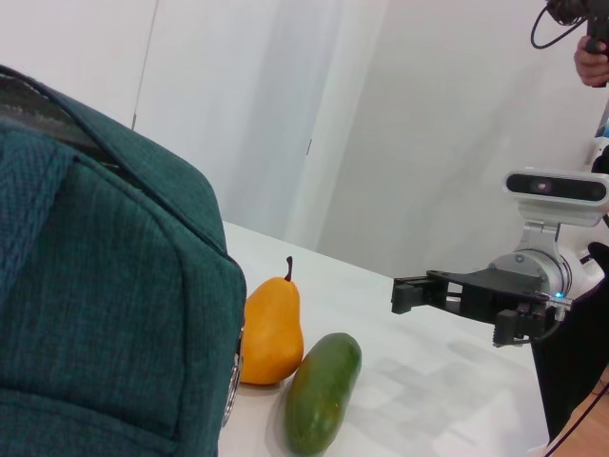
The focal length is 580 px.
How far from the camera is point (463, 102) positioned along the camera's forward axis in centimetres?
162.7

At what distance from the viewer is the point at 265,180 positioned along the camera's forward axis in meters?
1.239

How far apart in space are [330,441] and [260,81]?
788 mm

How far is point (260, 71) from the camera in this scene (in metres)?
1.044

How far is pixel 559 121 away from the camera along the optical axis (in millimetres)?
1593

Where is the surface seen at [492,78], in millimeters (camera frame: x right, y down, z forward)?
(533, -421, 1607)

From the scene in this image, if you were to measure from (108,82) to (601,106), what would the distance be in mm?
1369

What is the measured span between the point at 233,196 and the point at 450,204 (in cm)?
77.6

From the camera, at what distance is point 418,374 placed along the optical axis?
0.580 metres

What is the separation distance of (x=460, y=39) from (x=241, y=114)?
85.7 cm

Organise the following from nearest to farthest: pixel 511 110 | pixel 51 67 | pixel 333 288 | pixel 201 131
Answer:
pixel 51 67 → pixel 333 288 → pixel 201 131 → pixel 511 110

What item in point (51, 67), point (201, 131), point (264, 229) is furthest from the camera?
point (264, 229)

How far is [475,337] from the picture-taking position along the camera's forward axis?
2.474ft

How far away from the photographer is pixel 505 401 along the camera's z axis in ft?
1.901

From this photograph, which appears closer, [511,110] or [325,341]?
[325,341]

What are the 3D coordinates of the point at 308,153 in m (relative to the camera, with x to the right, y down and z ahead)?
(0.025, -0.192, 1.430)

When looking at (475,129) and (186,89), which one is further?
(475,129)

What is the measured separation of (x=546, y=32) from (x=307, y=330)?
1318 millimetres

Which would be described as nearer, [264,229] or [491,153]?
[264,229]

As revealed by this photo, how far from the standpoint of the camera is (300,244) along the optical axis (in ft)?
5.257

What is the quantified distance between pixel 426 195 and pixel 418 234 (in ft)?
0.379

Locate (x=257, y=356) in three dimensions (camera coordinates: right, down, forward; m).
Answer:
(-0.032, 0.097, 0.449)

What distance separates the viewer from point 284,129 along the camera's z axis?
123.9cm
